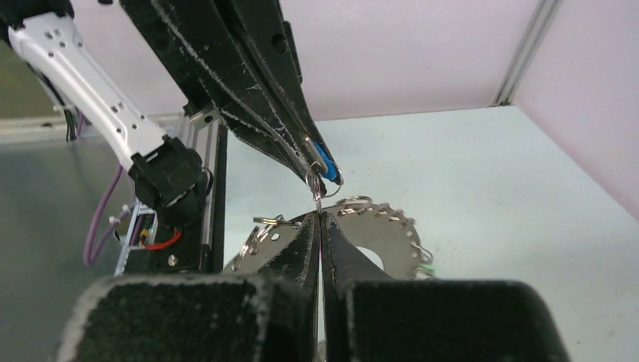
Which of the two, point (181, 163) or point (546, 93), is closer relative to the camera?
point (181, 163)

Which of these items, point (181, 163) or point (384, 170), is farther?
point (384, 170)

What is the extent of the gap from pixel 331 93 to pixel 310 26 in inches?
6.45

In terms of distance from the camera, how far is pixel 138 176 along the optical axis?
41.8 centimetres

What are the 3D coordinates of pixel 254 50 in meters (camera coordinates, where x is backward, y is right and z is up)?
(-0.151, -0.032, 0.062)

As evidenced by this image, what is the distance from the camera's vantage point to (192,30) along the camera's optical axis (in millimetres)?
137

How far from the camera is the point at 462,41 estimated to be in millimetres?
732

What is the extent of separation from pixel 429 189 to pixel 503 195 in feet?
0.444

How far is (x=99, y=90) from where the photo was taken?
0.398 m

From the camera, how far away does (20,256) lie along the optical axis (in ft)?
1.582

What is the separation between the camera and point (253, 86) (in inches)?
6.13

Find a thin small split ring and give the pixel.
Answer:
[316, 182]

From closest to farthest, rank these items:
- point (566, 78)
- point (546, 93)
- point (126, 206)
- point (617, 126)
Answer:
point (126, 206) < point (617, 126) < point (566, 78) < point (546, 93)

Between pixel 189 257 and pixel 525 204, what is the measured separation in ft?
1.883

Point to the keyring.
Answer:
(359, 200)

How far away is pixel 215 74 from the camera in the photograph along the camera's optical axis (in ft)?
0.488

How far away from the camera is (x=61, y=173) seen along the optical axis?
1.990 feet

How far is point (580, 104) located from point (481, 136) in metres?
0.189

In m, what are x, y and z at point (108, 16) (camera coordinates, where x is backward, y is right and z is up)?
(-0.589, -0.393, 0.305)
